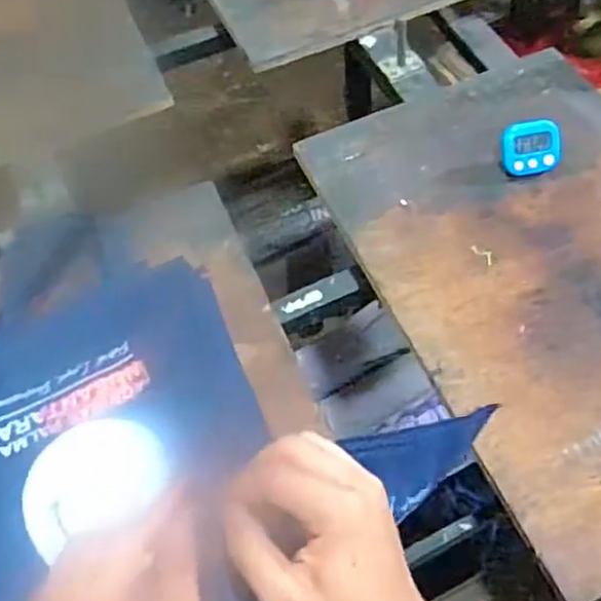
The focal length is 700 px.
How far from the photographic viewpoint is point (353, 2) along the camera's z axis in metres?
1.06

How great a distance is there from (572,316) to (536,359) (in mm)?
65

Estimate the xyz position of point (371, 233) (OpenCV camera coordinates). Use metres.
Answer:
(0.083, -0.077, 0.797)

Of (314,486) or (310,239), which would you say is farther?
(310,239)

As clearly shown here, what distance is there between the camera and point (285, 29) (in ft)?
3.47

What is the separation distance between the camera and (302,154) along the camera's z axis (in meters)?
0.90

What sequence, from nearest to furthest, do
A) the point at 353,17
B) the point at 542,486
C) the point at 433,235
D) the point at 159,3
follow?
the point at 542,486 → the point at 433,235 → the point at 353,17 → the point at 159,3

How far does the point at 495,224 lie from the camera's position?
2.640 ft

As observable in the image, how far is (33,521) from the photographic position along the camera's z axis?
2.197ft

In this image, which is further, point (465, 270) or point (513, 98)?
point (513, 98)

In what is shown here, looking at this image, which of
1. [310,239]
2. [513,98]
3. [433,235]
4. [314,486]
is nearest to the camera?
[314,486]

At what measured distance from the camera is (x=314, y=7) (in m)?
1.07

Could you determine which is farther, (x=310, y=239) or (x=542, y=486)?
(x=310, y=239)

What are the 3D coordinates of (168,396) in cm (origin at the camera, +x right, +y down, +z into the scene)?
(-12.6, 9.2, 70.9)

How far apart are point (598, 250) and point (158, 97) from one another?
647 millimetres

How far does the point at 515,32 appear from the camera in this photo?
1827 mm

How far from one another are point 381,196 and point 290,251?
3.064 feet

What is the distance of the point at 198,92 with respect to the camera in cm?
228.0

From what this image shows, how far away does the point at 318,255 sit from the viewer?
5.942 ft

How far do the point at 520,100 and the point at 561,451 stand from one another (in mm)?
474

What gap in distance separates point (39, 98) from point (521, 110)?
0.72 metres

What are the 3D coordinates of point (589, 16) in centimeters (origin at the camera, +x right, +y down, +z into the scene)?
(82.6, -81.1, 188.9)

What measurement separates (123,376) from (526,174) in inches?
19.98
